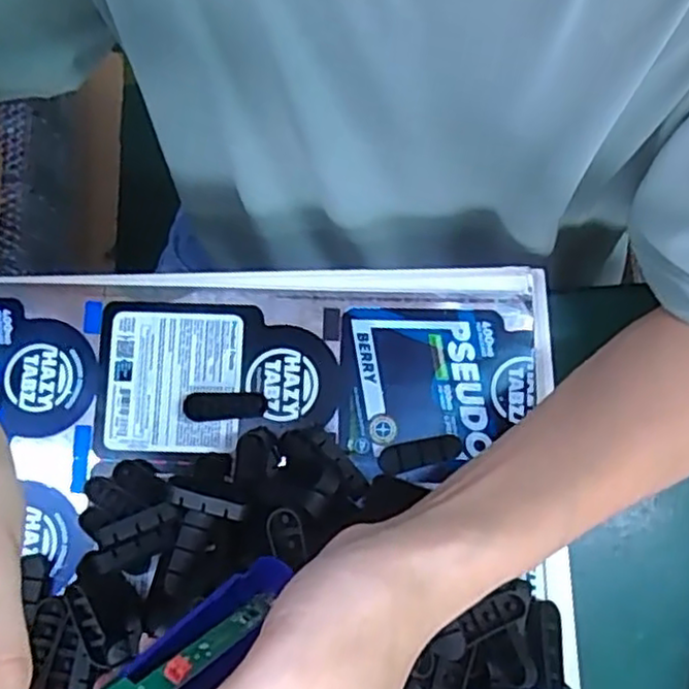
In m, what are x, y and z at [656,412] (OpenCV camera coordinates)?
(0.134, 0.029, 0.305)

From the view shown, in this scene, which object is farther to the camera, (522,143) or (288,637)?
(522,143)

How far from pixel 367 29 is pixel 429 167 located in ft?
0.340

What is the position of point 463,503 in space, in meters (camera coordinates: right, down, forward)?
(0.046, 0.061, 0.273)

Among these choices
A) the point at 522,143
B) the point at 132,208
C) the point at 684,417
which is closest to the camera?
the point at 684,417

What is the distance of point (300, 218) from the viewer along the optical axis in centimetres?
47.5

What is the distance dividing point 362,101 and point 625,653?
1.111ft

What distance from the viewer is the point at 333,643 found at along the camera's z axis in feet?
0.725

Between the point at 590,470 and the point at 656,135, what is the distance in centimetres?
17.2

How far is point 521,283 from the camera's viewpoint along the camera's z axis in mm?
434

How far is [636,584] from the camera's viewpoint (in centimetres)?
41.2

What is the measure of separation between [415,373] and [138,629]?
0.678 feet

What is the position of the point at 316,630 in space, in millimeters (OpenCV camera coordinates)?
(-9, 89, 221)

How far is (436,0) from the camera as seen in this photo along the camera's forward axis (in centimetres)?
29.1

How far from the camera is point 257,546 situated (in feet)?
1.143

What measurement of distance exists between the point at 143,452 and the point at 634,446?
271 mm

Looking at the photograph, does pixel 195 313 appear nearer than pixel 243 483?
No

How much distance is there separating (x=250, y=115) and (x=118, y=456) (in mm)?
211

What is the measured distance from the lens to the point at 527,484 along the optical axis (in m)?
0.275

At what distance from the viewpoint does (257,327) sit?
1.418 feet

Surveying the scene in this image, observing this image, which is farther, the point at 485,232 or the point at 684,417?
the point at 485,232

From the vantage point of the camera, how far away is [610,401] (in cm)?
31.2

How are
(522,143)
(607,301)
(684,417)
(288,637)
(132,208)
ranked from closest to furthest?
1. (288,637)
2. (684,417)
3. (522,143)
4. (607,301)
5. (132,208)
